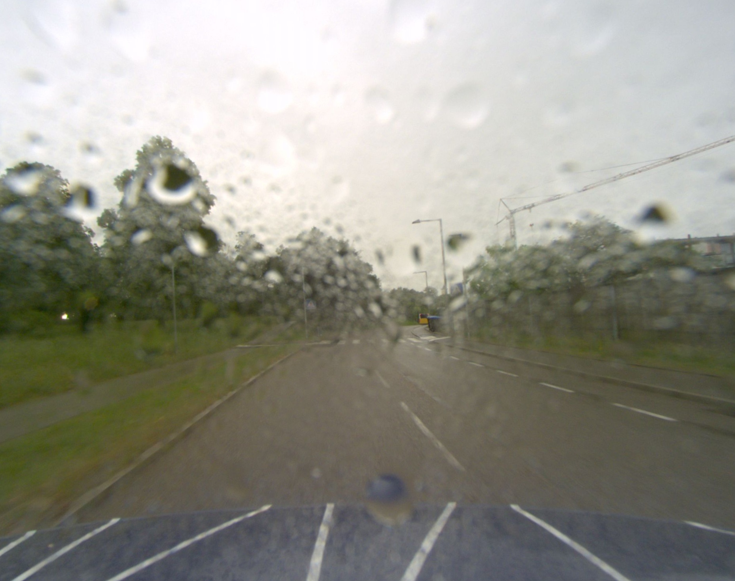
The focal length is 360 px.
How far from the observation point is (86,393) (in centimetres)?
837

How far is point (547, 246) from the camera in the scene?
1855cm

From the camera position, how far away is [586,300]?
14430 mm

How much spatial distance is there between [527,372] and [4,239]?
26.6m

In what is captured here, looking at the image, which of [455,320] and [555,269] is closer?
[555,269]

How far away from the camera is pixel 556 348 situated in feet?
47.7

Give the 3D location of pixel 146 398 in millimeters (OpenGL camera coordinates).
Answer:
(-4975, -2406, -7365)

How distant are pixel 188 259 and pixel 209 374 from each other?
1869 cm

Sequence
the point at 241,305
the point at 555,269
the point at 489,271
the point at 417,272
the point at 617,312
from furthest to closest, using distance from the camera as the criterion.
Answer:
the point at 417,272 > the point at 241,305 > the point at 489,271 > the point at 555,269 > the point at 617,312

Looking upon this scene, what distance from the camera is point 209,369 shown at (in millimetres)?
12069

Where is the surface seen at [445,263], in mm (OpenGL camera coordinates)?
(5142, 1769, -25827)

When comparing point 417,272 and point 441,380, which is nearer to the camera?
point 441,380

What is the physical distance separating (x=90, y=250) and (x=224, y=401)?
140 ft

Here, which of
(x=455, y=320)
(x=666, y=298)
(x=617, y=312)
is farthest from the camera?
(x=455, y=320)

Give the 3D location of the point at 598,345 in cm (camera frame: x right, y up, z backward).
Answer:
(766, -193, -1289)

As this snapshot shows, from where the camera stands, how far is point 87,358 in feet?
35.6

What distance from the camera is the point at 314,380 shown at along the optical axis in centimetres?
985

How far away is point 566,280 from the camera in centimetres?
1713

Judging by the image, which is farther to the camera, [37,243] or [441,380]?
[37,243]

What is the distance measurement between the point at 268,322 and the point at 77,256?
20.4 metres

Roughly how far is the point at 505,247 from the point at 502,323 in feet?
33.6

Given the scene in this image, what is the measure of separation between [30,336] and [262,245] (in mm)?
46099

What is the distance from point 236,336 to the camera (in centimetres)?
2720
